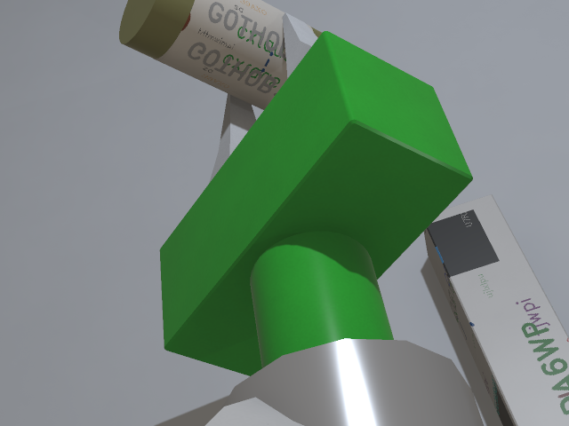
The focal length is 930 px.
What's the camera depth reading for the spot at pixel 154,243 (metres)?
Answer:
0.636
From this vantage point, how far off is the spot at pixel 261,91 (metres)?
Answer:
0.404
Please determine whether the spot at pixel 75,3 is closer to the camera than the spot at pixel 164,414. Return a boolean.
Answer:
false
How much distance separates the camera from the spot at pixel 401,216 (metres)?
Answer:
0.307
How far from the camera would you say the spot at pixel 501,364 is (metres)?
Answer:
0.475
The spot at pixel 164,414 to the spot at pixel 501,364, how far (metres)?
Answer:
0.199
